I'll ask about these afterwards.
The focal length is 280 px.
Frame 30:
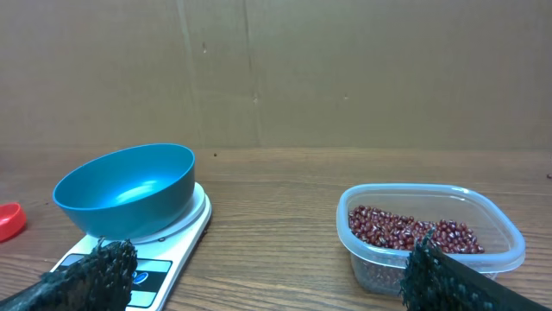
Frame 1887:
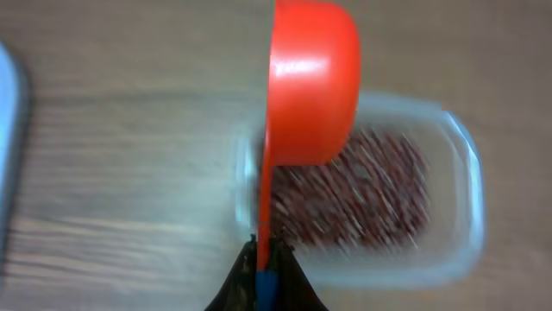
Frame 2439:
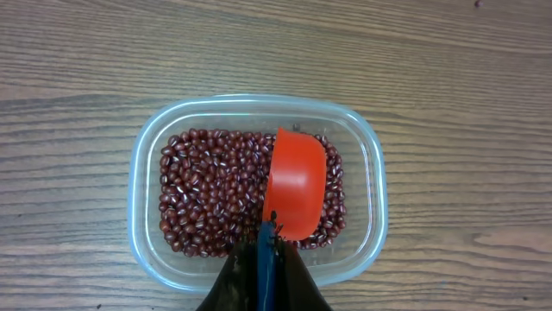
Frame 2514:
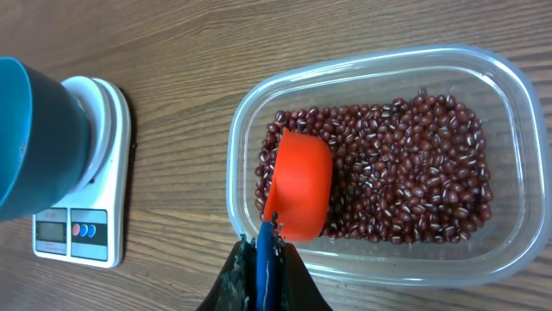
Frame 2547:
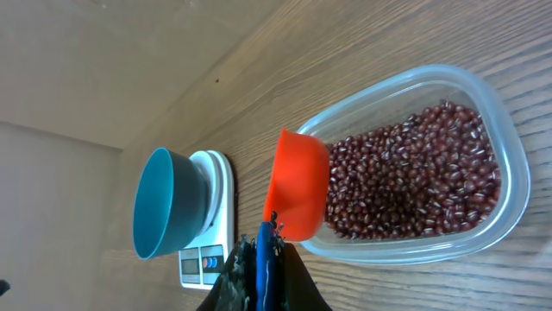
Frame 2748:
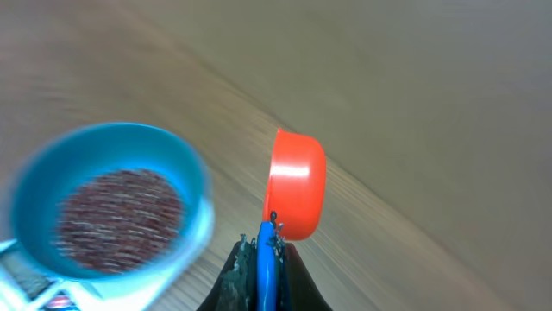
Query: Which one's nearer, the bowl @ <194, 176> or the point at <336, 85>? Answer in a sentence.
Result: The bowl @ <194, 176> is nearer the lens.
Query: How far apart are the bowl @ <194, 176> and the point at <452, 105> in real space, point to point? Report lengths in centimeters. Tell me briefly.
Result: Straight line: 32.0 cm.
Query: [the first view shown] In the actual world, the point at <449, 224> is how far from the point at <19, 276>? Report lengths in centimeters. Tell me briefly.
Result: Best guess: 52.7 cm.
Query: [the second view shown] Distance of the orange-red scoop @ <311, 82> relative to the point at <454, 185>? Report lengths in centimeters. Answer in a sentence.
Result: It's about 23.7 cm.
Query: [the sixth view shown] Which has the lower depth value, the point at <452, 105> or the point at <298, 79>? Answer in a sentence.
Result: Pretty sure it's the point at <452, 105>.
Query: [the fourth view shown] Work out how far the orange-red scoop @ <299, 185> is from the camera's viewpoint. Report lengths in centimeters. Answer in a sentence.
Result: The depth is 14.5 cm.
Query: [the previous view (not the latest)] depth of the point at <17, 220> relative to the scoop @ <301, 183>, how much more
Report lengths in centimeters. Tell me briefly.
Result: Roughly 74.1 cm.
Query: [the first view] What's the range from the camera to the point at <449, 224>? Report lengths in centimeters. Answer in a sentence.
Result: It's 32.1 cm away.
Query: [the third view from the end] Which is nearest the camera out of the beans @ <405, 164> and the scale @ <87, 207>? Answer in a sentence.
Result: The beans are closer to the camera.
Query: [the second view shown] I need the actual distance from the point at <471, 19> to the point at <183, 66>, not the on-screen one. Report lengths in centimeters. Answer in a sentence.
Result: They're about 29.1 cm apart.
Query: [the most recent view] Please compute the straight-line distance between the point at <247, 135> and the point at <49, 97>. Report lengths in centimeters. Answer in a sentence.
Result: That's roughly 31.4 cm.
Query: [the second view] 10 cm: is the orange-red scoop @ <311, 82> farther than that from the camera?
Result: No.
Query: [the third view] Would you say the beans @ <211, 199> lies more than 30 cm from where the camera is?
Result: No.
